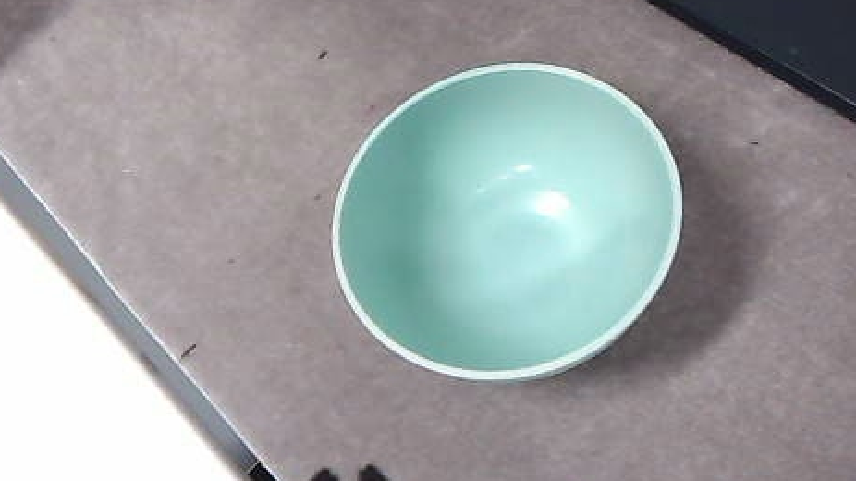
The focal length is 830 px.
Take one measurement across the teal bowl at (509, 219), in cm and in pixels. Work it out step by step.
Physical size ≈ 12.3 cm
Edge pixels: (333, 222), (681, 222)
Size in the image = 681 - 333 = 348 px
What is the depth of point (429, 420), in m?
0.330
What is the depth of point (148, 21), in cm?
45.4
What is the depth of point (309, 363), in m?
0.355
